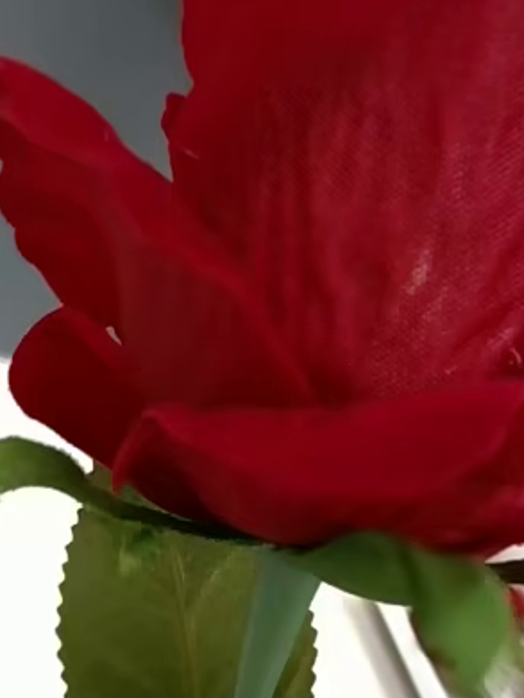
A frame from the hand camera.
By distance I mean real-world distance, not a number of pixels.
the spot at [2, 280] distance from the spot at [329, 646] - 60.2 inches.
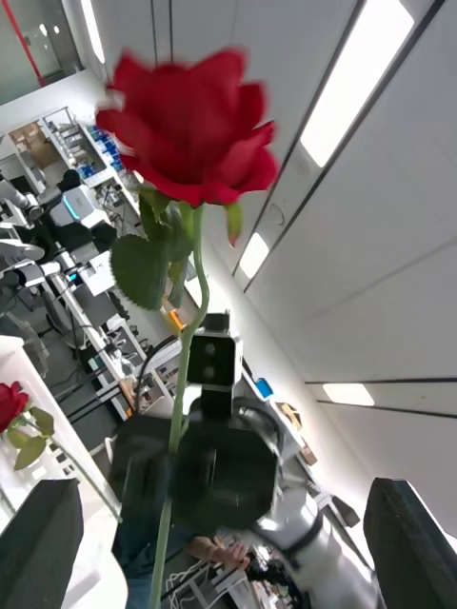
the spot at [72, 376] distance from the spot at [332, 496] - 169.7 inches.
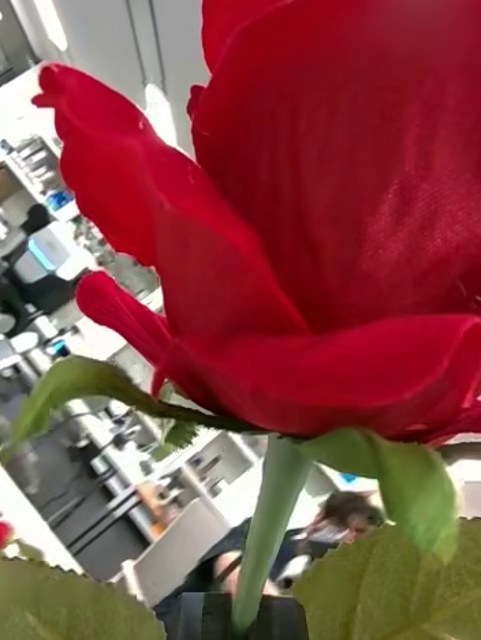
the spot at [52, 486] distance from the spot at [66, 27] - 189.5 inches.
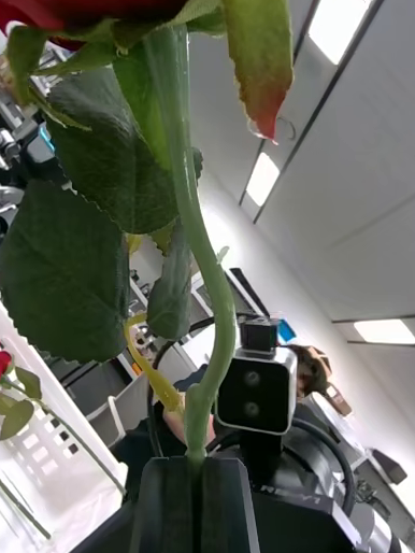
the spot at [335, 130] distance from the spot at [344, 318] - 120.9 inches.
